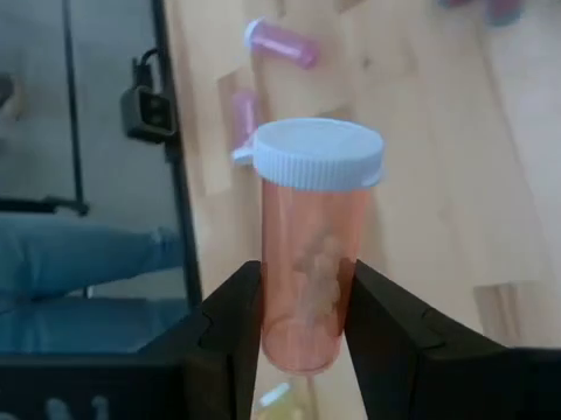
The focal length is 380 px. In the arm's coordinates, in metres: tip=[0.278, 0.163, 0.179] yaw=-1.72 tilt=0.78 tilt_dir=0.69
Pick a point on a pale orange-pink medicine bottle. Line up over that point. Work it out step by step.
Pale orange-pink medicine bottle: at (307, 280)
Where the gripper would land: (439, 268)
Error right in the picture ≈ 0.015 m, after correcting for the viewing angle (in raw pixels, the point is left of the landing spot)
Error up in the picture ≈ 0.000 m
Picture right, in the arm's axes = (cos(yaw), sin(yaw)) = (cos(-1.72), sin(-1.72)) = (-0.149, -0.989)
Picture up, in the arm's axes = (-sin(yaw), cos(yaw)) = (0.989, -0.149)
Move = error right × picture right + error up × picture up = 0.015 × (-0.149, -0.989) + 0.000 × (0.989, -0.149) = (-0.002, -0.015) m
Target = tip + move = (0.278, 0.163) + (-0.002, -0.015) = (0.276, 0.148) m
Distance to move = √((-0.002)² + (-0.015)²) = 0.015 m
Lined up before the move (within 0.02 m)? 0.015 < 0.02, so yes
